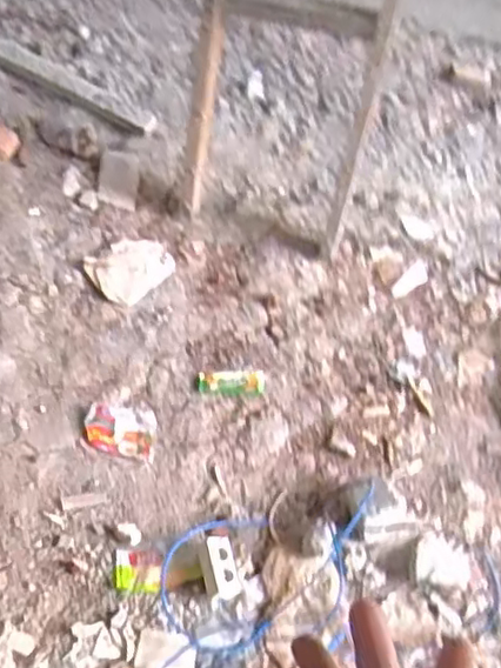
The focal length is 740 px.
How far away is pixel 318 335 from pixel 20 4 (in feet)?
4.358

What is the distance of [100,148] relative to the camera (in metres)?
2.039

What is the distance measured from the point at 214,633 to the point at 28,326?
0.808 m

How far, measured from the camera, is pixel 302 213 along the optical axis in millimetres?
2011

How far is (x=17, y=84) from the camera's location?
6.881 feet

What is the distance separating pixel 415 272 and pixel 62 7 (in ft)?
4.146

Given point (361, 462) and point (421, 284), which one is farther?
point (421, 284)

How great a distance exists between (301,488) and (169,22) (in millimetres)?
1447

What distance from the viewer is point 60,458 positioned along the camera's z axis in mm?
1501

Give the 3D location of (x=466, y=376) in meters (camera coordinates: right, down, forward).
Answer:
(0.472, 0.104, 1.727)

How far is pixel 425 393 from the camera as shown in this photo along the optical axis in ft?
5.581

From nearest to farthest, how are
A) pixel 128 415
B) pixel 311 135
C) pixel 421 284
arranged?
pixel 128 415, pixel 421 284, pixel 311 135

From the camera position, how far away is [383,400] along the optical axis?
168.8cm

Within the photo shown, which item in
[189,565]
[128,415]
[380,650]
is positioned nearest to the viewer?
[380,650]

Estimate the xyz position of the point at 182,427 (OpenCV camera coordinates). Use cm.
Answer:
(-14.5, 20.1, 158.4)

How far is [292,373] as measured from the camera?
5.561 feet

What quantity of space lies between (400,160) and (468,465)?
0.879 m

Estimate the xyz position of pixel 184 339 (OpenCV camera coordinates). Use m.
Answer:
(-0.152, 0.015, 1.711)

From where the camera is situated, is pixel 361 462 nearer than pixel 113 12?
Yes

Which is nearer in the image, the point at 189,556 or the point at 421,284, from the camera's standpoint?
the point at 189,556

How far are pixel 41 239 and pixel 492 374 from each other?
108.1cm

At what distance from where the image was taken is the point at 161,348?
1.689 m

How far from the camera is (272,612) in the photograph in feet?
4.400
